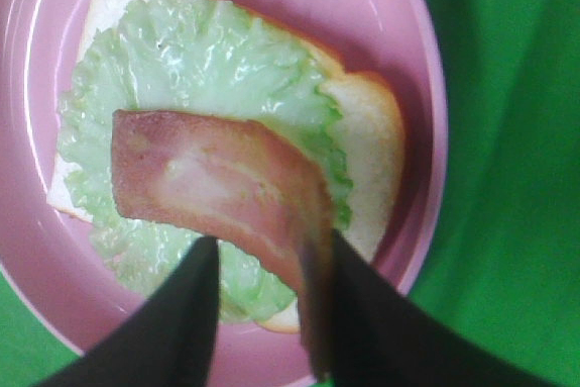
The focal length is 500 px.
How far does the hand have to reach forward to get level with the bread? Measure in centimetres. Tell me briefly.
3.6cm from the fingertips.
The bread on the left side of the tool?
no
